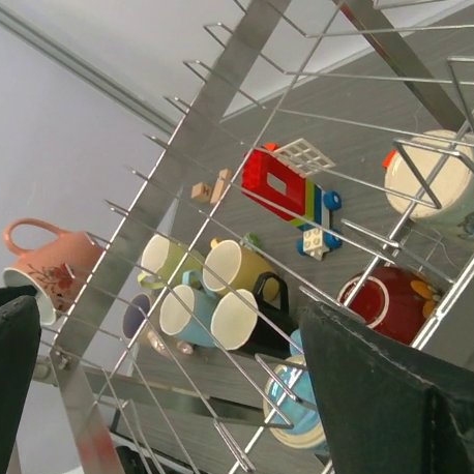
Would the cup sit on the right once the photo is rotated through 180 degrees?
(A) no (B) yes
B
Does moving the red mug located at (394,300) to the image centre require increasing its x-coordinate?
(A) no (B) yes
A
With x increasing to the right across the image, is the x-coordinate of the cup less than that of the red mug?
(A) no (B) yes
B
